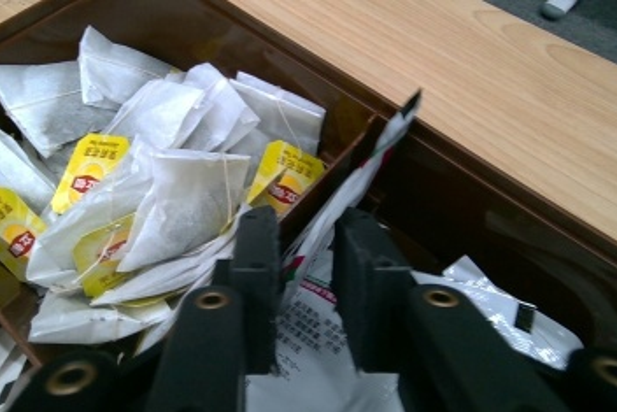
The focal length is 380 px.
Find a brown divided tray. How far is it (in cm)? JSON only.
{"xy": [191, 30], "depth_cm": 16.3}
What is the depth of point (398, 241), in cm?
16.4
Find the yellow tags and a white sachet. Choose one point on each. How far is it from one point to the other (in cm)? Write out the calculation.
Yellow tags: at (90, 167), depth ~ 13.5 cm
White sachet: at (323, 323), depth ~ 11.9 cm
Gap in the image plane ~ 9.5 cm
Depth gap = 13.5 - 11.9 = 1.6 cm
Total distance = sqrt(gap in the image plane**2 + depth gap**2) = sqrt(9.5**2 + 1.6**2) = 9.6 cm
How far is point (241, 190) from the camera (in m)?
0.137
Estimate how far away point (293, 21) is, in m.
0.238
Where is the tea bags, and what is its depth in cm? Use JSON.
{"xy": [177, 198], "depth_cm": 12.7}
